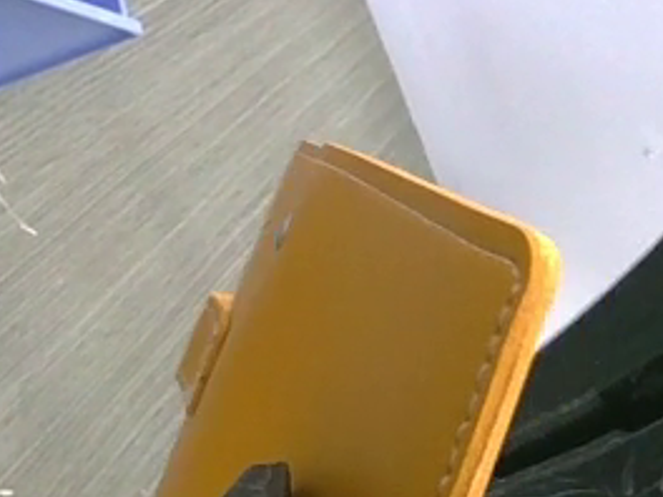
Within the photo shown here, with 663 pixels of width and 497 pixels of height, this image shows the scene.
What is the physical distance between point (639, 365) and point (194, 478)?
0.255ft

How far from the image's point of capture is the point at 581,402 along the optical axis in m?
0.184

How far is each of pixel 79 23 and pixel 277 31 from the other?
0.906 ft

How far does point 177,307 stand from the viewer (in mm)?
457

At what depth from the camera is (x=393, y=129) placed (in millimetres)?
701

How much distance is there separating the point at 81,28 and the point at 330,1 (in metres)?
0.349

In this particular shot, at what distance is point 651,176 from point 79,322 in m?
0.451

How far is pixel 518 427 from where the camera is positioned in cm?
18.4

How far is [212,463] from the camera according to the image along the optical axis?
16.4 cm

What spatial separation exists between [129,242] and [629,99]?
39.4cm

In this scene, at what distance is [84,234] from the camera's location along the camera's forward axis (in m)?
0.418

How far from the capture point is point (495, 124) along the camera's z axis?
743mm

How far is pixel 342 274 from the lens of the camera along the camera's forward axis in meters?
0.142

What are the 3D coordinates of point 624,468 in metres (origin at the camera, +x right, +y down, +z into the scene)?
(0.048, 0.036, 0.174)

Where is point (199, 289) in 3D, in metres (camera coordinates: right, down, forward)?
(-0.057, 0.019, 0.475)

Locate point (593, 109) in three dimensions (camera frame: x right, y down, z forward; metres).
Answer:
(0.173, -0.090, 0.718)

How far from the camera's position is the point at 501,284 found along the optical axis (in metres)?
0.110
